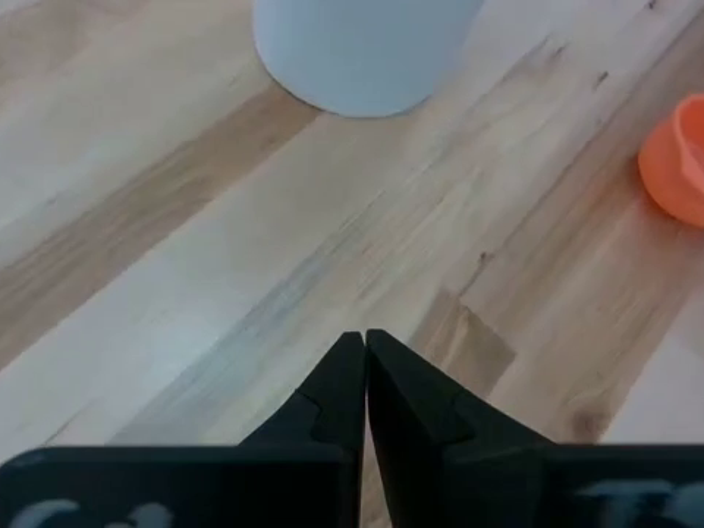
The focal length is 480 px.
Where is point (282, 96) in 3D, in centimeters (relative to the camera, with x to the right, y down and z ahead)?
(-3.2, -7.6, 21.4)

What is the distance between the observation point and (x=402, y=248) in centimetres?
19.9

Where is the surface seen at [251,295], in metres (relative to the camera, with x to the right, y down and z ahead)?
(-0.038, 0.012, 0.179)

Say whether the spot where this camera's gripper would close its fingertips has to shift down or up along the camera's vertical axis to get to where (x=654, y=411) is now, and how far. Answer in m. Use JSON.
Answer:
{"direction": "down", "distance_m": 0.039}

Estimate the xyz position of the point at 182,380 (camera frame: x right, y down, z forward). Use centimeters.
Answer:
(-6.0, 4.1, 16.3)

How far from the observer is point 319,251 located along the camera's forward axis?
19.1 centimetres

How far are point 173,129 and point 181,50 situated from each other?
4.3cm

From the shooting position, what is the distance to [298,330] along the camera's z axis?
0.583 ft

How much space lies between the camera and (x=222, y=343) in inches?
6.70

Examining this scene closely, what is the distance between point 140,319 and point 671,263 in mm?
230

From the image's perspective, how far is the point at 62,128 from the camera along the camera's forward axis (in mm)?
187

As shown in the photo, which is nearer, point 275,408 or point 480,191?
point 275,408

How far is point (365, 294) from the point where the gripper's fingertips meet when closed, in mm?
79

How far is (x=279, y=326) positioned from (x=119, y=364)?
0.189 ft

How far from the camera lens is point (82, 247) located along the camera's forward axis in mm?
172

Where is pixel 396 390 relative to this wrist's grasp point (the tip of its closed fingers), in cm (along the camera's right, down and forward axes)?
(0.5, 0.1, -3.0)

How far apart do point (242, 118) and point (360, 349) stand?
0.147 metres

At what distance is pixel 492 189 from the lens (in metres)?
0.219

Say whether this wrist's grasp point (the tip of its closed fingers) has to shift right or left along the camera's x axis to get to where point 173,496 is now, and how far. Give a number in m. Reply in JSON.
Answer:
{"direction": "left", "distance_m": 0.016}

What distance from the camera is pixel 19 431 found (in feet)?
0.480

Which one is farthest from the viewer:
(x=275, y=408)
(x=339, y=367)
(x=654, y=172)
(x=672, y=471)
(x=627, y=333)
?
(x=654, y=172)

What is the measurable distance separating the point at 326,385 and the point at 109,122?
0.558 feet

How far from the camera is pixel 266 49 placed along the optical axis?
20.8cm

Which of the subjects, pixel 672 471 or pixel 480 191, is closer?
pixel 672 471

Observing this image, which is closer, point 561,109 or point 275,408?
point 275,408

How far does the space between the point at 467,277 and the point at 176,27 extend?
6.86 inches

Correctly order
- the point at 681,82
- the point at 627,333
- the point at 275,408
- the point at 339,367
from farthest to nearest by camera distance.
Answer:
the point at 681,82 → the point at 627,333 → the point at 275,408 → the point at 339,367
